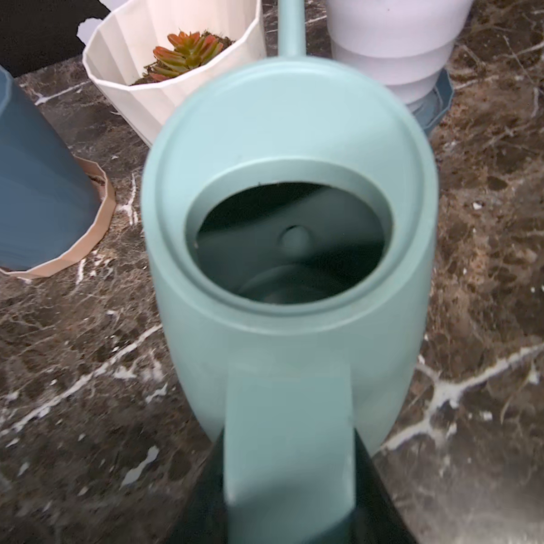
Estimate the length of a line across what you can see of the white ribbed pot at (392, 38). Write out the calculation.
Physical size ≈ 10.0 cm
Edge pixels: (332, 54), (449, 54)
Apparent size = 449 - 332 = 117 px
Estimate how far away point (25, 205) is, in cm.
23.4
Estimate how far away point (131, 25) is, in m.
0.256
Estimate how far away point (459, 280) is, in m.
0.237
